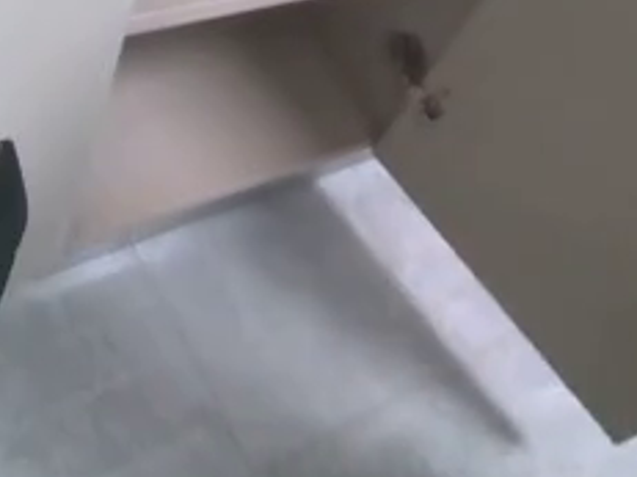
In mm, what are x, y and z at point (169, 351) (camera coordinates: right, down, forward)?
(-154, 116, 909)

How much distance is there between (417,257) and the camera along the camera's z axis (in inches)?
43.13

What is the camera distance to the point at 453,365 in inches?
41.06

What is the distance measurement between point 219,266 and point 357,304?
16.8cm

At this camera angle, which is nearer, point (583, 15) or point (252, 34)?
point (583, 15)

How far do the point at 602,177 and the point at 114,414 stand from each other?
0.504 meters

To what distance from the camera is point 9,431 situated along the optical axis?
0.804 m

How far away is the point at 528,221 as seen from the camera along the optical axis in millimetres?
890

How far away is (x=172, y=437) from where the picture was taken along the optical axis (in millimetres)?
867

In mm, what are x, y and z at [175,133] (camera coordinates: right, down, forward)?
(-152, -108, 925)

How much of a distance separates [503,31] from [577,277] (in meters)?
0.244

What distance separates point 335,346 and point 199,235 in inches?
7.58

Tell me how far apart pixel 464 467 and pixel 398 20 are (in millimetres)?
488

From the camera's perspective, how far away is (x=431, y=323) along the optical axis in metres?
1.058

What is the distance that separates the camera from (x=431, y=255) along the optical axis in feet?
3.626

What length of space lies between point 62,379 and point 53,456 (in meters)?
0.074

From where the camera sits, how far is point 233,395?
915mm

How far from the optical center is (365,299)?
1037 mm

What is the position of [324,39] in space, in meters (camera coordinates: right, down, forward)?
(0.003, -0.230, 1.035)
